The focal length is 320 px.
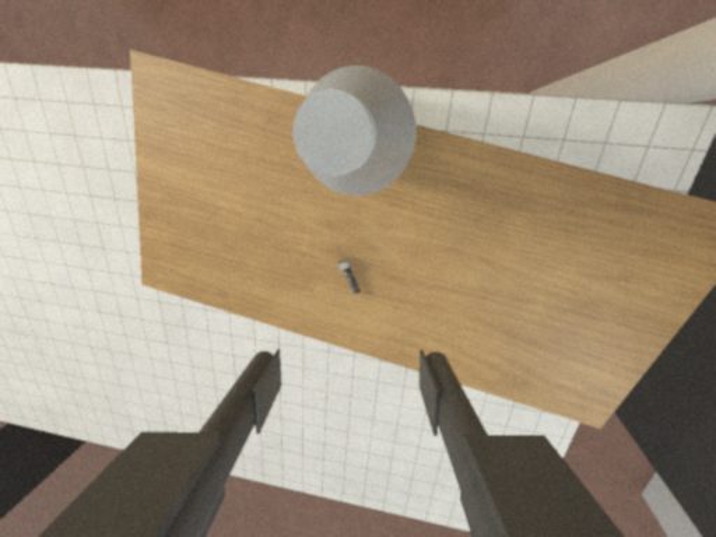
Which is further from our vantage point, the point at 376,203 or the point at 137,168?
the point at 137,168

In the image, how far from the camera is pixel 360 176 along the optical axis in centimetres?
15.0

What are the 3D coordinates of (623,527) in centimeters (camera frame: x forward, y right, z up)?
(157.9, 130.4, -127.7)

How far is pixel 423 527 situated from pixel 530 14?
7.891 ft

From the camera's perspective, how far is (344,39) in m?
1.015

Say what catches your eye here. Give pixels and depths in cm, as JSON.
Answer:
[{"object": "bottle", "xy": [348, 130], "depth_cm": 11.8}, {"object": "bolt", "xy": [348, 273], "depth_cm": 30.0}]

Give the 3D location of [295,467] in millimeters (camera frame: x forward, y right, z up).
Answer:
(436, -85, -271)

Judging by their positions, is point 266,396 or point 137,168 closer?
point 266,396

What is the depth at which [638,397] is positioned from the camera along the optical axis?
0.595 m

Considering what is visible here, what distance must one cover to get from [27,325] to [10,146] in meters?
0.237

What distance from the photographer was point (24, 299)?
40.6cm

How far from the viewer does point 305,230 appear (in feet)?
0.994

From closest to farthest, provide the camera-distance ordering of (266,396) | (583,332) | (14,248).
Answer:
(266,396), (583,332), (14,248)

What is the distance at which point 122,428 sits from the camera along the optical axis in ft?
1.548

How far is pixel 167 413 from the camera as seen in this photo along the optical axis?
0.441 meters

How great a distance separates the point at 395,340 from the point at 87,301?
14.61 inches

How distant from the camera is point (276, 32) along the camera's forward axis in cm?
104.1

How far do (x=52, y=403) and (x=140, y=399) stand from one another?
0.540ft
